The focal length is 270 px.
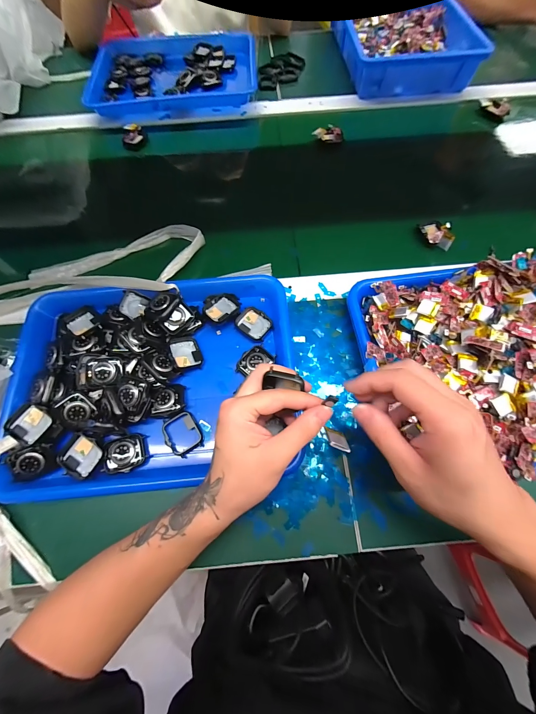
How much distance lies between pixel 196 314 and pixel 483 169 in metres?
1.46

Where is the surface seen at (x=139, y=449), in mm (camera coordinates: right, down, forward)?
(-145, 105, 304)

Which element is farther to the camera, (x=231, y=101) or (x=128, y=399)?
(x=231, y=101)

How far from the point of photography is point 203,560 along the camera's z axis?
267 mm

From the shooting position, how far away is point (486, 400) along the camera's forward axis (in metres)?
0.27

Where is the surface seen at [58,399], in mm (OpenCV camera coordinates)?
(-242, 48, 311)

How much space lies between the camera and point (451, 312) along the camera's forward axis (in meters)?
0.32

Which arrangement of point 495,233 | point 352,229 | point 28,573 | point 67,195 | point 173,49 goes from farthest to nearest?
point 495,233
point 67,195
point 173,49
point 352,229
point 28,573

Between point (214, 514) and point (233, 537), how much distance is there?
0.10m

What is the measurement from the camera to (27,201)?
2.101 feet

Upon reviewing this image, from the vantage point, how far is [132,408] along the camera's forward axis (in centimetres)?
30.1

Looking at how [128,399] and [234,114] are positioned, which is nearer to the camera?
[128,399]

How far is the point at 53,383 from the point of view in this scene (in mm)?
315

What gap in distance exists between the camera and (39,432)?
296 millimetres

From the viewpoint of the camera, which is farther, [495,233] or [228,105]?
[495,233]

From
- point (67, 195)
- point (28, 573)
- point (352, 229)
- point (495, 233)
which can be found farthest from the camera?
point (495, 233)

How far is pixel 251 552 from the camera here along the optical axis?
0.28 m

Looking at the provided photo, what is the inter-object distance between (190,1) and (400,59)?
54.7 centimetres

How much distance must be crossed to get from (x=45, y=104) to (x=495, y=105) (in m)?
0.92

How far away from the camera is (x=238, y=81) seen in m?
0.58

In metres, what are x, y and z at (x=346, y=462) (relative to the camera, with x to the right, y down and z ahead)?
(0.089, 0.119, 0.306)

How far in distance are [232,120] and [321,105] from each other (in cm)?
18.1

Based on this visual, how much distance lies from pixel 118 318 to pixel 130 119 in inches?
17.80
